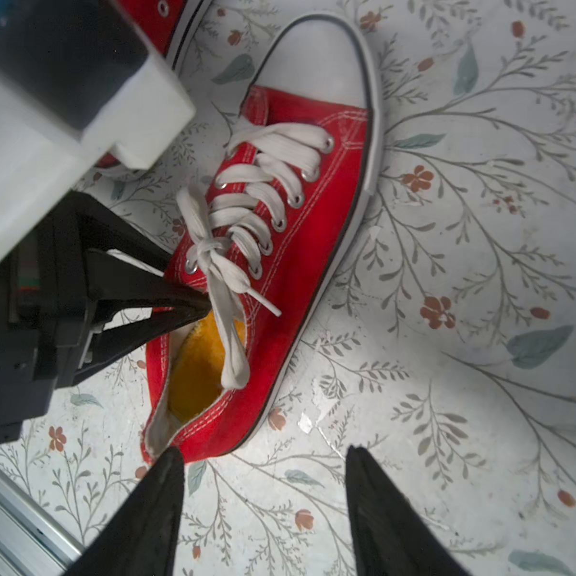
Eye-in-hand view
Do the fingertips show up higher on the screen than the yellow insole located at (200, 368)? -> No.
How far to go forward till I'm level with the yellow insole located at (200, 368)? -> To be level with the yellow insole located at (200, 368), the gripper must still advance 3.4in.
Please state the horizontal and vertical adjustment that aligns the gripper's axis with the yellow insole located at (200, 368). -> The sideways and vertical offset from the gripper's axis to the yellow insole located at (200, 368) is 1.6in left and 1.5in down.
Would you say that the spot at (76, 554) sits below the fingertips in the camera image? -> Yes.
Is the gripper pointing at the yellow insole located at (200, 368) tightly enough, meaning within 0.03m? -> No
